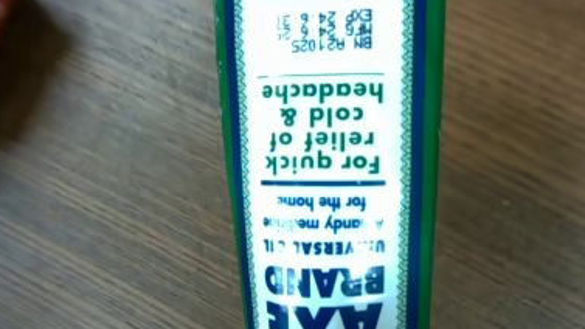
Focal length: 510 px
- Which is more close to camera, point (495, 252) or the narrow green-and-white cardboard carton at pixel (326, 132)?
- the narrow green-and-white cardboard carton at pixel (326, 132)
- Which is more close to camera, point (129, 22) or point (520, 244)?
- point (520, 244)
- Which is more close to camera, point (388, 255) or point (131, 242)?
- point (388, 255)
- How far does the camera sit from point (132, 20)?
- 0.172 m
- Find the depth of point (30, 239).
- 0.178 m
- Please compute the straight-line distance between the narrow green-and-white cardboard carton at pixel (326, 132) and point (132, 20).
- 0.128 m
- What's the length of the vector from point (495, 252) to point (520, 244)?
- 0.008 m
